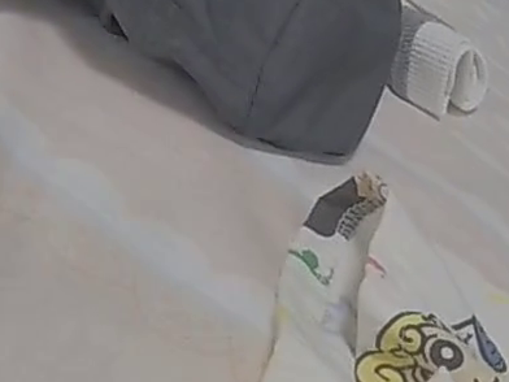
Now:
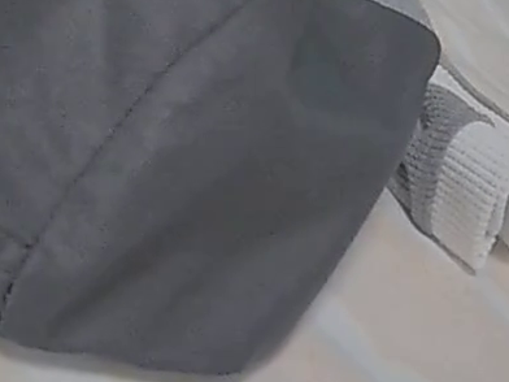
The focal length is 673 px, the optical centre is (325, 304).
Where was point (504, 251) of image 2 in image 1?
[453, 107]
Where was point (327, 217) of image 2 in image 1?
[376, 73]
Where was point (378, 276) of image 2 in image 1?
[389, 114]
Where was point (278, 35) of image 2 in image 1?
out of view
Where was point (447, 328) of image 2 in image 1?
[433, 147]
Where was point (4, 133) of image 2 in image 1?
[242, 27]
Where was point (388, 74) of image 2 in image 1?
out of view
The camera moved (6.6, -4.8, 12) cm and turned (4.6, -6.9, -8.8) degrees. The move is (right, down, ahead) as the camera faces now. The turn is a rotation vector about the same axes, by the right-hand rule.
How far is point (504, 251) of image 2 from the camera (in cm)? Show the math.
Match in image 1: (453, 107)
Lens distortion: too large to triangulate
Estimated depth ≈ 27.0 cm
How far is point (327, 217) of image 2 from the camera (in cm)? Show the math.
Match in image 1: (376, 73)
Lens distortion: too large to triangulate
Estimated depth ≈ 15.4 cm
